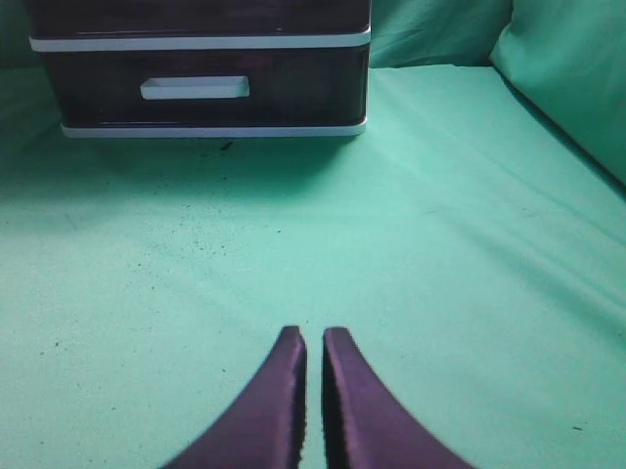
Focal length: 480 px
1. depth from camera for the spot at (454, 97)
57.4 centimetres
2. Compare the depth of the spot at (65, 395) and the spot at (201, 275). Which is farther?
the spot at (201, 275)
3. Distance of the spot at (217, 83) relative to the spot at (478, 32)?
40.0 centimetres
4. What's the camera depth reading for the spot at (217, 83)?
45.7 centimetres
